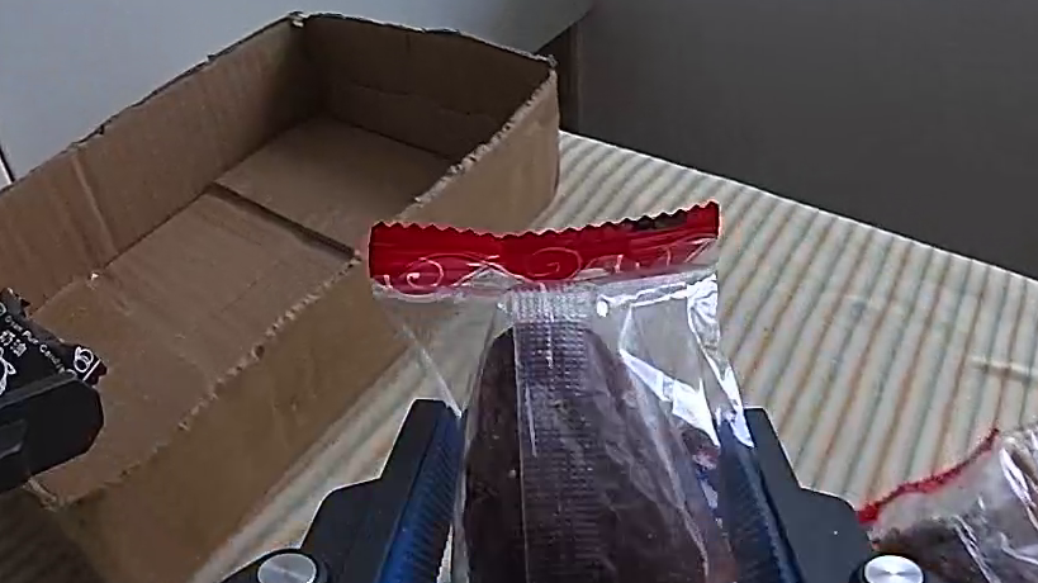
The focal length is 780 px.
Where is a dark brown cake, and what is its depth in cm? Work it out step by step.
Position in the image: (578, 538)
Endpoints: (463, 506), (691, 480)
Size in pixels = √((691 - 463)² + (506 - 480)²) = 229 px
Actual size ≈ 2.9 cm
Depth = focal length × actual size / size in pixels = 780 × 2.9 / 229 = 9.9 cm
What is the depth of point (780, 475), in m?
0.093
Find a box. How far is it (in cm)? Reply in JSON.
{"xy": [192, 241], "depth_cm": 32.7}
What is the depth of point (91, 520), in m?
0.161
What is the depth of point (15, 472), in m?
0.116
